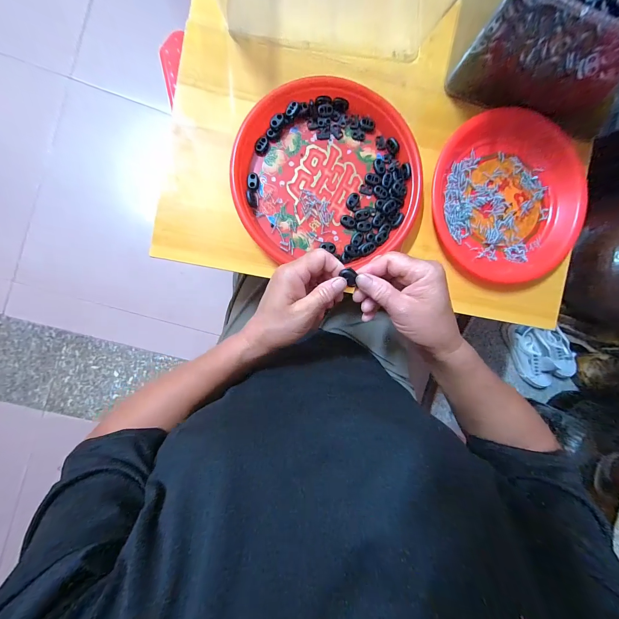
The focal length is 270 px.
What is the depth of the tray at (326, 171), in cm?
34.6
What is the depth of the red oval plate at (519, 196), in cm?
37.7
